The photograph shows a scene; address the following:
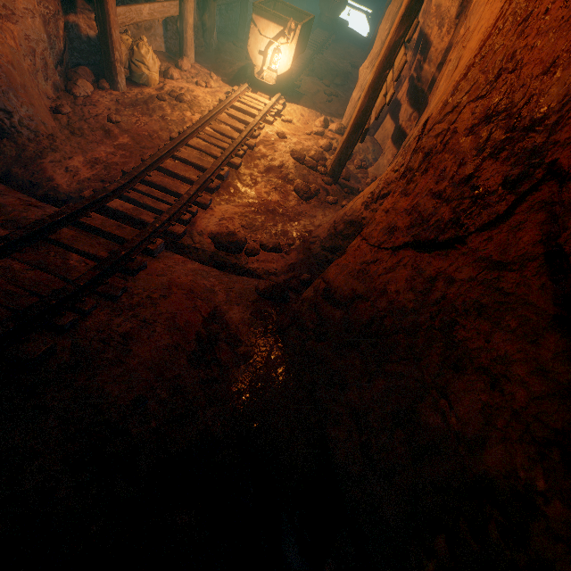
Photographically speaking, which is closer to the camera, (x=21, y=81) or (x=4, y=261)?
(x=4, y=261)

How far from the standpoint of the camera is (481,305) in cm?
128

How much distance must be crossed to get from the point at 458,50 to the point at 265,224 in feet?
9.24

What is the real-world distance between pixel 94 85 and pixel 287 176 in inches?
148

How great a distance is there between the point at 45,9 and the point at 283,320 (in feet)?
18.6

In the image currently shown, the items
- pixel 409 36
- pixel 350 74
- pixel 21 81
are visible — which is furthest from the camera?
pixel 350 74

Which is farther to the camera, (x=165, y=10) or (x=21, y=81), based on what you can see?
(x=165, y=10)

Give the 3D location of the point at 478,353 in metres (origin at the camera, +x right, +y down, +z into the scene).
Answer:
(0.83, 0.29, 1.23)

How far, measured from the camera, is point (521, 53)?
57.1 inches

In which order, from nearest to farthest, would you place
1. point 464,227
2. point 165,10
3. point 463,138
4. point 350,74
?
point 464,227 < point 463,138 < point 165,10 < point 350,74

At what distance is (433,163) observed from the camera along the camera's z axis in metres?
1.85

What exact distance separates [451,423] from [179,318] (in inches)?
79.2

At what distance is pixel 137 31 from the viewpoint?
6.07 metres

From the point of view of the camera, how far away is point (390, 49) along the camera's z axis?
3.74 m

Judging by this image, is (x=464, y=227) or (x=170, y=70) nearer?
(x=464, y=227)

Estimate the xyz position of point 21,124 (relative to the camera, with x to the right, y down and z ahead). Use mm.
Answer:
(-3331, -2035, 3607)

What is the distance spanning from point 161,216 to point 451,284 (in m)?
2.98

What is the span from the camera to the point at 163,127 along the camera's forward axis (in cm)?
479

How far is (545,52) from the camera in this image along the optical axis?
51.3 inches

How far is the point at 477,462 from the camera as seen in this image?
3.49 ft

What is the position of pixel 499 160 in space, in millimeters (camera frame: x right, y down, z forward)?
(1028, -603, 1374)

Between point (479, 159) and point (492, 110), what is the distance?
28 cm

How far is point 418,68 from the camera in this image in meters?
4.75
